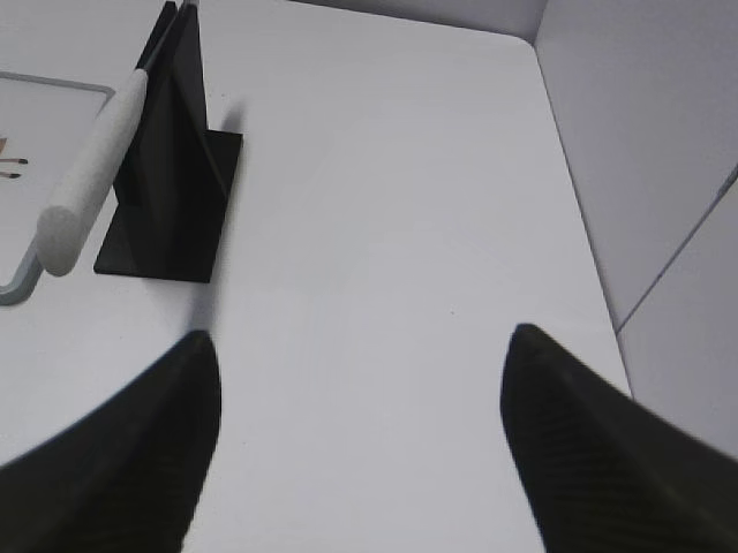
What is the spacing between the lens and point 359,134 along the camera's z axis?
0.536 m

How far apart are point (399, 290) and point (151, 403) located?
13.79 inches

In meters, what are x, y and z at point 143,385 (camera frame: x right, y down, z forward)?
(-0.037, 0.022, 0.094)

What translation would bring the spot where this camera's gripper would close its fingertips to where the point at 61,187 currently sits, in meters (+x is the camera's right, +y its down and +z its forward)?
(-0.136, -0.056, 0.133)

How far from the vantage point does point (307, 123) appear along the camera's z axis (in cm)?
53.3

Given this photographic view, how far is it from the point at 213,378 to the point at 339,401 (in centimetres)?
27.0

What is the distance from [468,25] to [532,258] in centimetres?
35.7

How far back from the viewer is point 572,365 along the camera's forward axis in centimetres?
9.8

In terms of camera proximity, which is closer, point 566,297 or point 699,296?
point 699,296

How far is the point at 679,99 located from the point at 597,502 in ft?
1.256

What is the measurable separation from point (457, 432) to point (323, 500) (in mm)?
97

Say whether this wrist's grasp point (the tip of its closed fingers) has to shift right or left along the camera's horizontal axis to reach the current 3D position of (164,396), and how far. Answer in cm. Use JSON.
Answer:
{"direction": "left", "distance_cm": 3.2}

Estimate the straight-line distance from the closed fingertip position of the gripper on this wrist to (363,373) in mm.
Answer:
272

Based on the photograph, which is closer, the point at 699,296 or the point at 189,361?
the point at 189,361

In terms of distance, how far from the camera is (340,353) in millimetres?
394

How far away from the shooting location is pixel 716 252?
343 millimetres

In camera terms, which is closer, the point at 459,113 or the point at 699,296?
the point at 699,296

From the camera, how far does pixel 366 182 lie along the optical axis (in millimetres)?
499

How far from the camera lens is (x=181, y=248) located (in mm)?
421

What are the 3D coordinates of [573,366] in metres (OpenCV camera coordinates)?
(0.035, 0.019, 0.098)

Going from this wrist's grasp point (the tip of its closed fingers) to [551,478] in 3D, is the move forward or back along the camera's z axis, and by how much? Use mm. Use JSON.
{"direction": "back", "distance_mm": 24}

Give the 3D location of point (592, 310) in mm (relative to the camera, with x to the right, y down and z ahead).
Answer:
(175, 44, 451)

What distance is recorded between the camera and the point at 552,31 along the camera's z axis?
62.6 centimetres

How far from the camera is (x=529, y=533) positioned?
0.341m

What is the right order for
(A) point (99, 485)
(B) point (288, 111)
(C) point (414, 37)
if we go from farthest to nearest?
(C) point (414, 37), (B) point (288, 111), (A) point (99, 485)

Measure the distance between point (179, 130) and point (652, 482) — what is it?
376 mm

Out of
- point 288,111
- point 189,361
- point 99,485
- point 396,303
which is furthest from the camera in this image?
point 288,111
